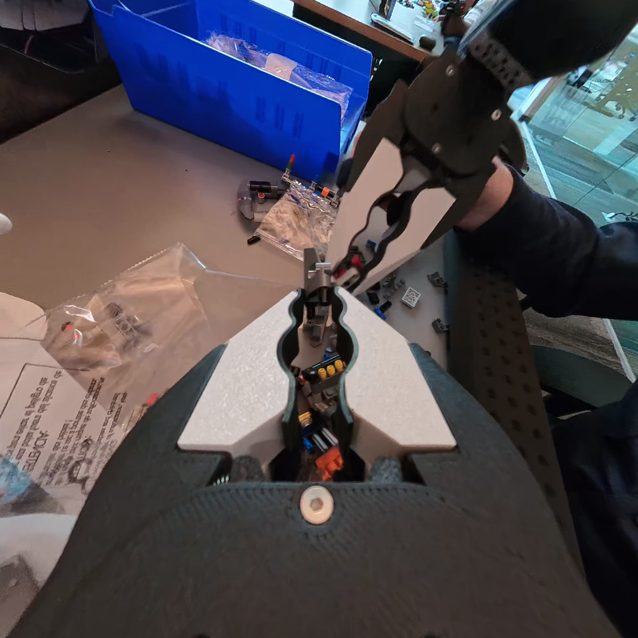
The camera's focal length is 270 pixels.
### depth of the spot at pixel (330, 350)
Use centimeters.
24.6cm

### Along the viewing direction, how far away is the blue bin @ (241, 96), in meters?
0.304m

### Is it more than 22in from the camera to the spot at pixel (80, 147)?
no

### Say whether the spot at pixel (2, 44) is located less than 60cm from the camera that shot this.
yes

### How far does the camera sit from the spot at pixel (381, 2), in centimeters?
120.9cm

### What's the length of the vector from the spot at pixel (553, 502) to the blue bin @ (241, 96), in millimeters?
487mm

